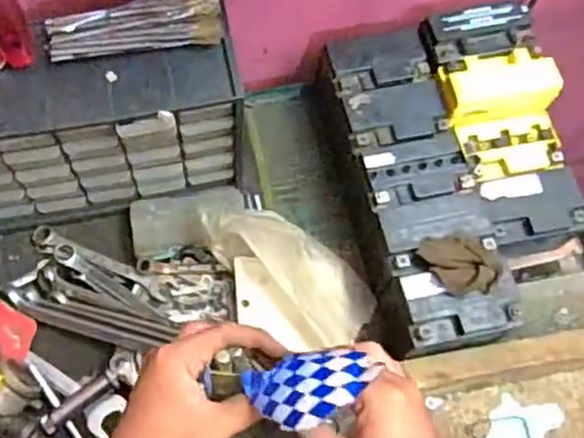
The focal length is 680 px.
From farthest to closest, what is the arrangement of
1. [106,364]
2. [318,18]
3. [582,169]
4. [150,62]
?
[582,169]
[318,18]
[106,364]
[150,62]

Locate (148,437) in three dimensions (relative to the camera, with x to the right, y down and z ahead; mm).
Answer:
(-95, 142, 445)

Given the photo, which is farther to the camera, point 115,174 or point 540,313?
point 540,313

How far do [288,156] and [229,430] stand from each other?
1.393 ft

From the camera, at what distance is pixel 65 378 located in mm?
693

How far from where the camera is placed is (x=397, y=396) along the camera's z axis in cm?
45.1

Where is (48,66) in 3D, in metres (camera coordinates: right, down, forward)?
(-0.227, -0.141, 0.604)

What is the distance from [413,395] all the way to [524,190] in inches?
13.92

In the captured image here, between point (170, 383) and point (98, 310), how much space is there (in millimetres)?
277

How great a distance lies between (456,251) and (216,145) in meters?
0.255

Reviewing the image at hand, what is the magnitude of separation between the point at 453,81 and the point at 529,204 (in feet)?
0.495

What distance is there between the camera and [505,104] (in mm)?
742

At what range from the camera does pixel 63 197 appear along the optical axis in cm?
71.2

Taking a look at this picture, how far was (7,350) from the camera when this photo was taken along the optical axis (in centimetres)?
69.8

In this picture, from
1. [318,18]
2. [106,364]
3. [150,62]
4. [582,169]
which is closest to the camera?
[150,62]

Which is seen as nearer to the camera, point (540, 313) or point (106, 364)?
point (106, 364)

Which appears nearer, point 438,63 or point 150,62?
point 150,62

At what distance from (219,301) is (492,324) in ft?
0.881

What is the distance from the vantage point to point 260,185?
797 millimetres

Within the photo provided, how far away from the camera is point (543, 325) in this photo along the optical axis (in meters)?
0.779

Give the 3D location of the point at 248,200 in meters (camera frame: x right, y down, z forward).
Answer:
(-0.052, -0.021, 0.773)

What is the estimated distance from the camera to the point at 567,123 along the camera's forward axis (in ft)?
3.973

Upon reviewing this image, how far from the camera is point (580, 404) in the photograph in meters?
0.746
